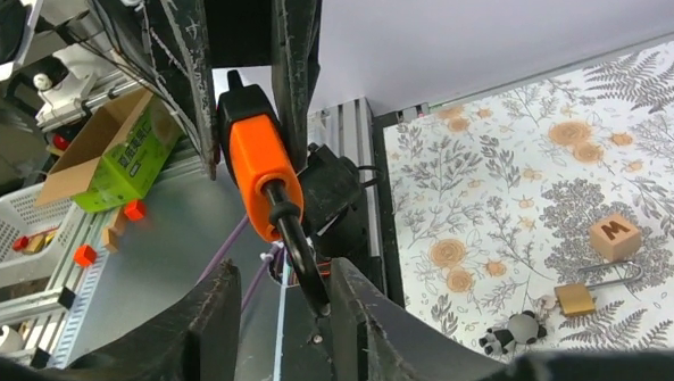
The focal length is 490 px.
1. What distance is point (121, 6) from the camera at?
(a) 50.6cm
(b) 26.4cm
a
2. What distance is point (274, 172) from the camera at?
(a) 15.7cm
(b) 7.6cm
a
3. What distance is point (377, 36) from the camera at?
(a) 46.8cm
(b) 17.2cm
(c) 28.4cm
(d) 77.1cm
d
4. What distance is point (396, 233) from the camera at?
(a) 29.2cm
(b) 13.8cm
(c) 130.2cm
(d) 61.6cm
d
